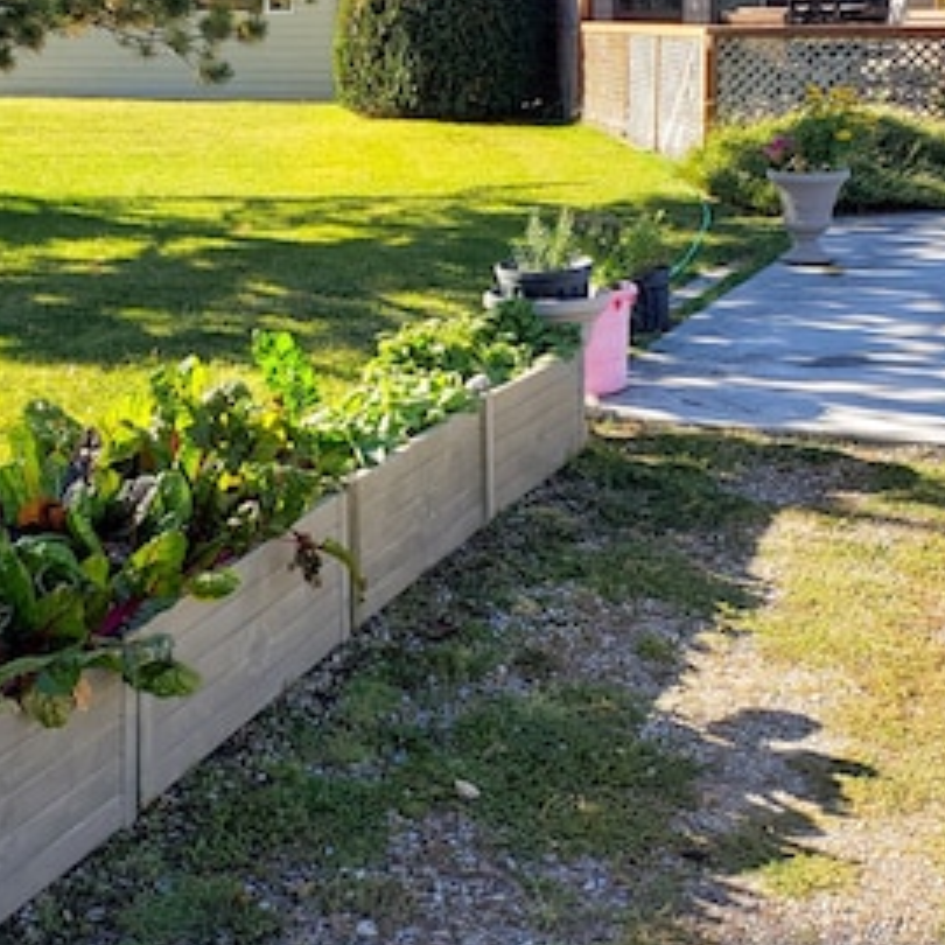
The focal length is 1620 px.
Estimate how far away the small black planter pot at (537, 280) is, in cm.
582.4
